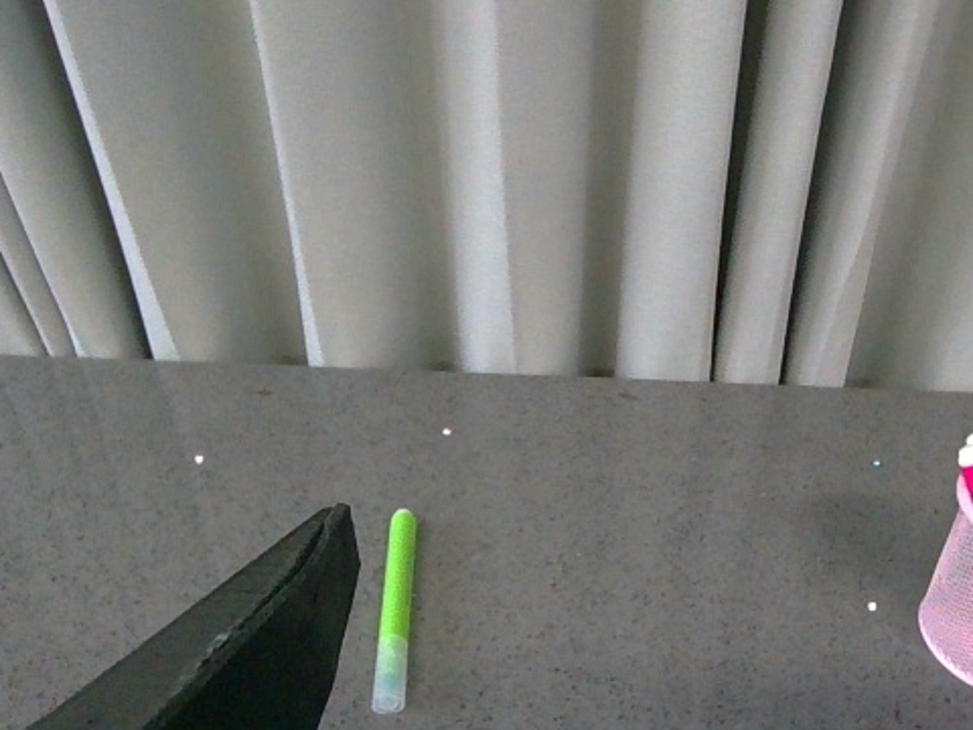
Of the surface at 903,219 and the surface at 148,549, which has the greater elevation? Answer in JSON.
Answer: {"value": "surface at 903,219"}
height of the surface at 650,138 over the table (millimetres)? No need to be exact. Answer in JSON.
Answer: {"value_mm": 197}
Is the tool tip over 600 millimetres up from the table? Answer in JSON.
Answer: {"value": false}
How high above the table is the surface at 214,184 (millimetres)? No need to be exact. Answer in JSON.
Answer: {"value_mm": 144}
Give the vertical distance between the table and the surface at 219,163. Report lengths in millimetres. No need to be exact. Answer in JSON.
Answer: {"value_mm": 159}
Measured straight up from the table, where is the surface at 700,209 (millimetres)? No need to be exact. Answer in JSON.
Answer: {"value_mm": 150}
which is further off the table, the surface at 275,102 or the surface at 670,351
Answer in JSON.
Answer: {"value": "surface at 275,102"}
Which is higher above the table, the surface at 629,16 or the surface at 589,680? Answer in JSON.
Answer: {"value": "surface at 629,16"}
